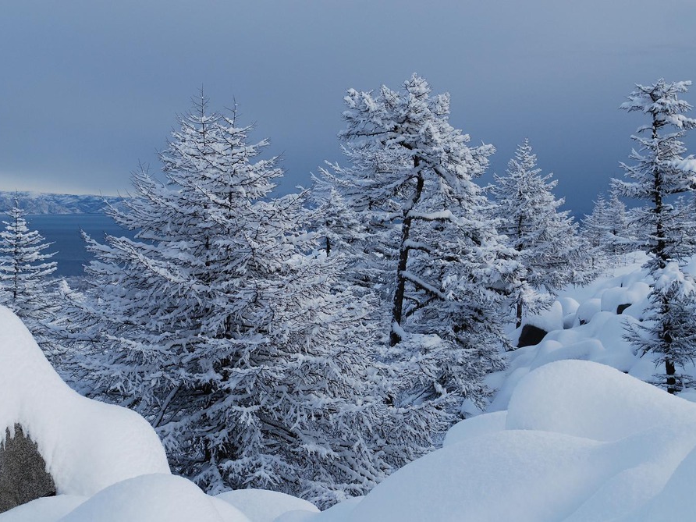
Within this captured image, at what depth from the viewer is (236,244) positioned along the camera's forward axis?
904 centimetres

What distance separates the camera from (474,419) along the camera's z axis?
5.22 metres

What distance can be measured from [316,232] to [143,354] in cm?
391

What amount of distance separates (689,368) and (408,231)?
33.4 ft

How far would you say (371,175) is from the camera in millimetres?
17114

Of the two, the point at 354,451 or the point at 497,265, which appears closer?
the point at 354,451

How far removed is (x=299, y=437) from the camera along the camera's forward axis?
30.4ft

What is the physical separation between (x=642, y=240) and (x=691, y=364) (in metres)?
5.30

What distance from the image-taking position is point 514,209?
29799 millimetres

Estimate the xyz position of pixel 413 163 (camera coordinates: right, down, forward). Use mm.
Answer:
(1901, -2845, 14453)

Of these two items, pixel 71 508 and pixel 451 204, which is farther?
pixel 451 204

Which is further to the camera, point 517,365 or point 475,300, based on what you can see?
point 517,365

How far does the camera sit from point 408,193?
14.8m

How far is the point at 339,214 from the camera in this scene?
18.3 meters

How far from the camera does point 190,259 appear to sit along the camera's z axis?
29.8 feet

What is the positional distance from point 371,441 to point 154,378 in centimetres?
467

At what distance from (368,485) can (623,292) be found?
2029 cm

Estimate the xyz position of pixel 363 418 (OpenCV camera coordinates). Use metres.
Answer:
(0.29, 2.85, 8.98)

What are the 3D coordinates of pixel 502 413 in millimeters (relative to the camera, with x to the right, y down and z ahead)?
(1641, 1611, 5234)

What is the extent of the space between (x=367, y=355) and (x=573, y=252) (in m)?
20.6

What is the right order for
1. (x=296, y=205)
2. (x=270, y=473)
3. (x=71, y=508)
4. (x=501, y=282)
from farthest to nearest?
(x=501, y=282), (x=296, y=205), (x=270, y=473), (x=71, y=508)

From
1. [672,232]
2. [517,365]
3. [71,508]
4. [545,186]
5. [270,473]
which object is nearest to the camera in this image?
[71,508]

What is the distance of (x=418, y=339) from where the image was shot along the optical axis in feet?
45.9
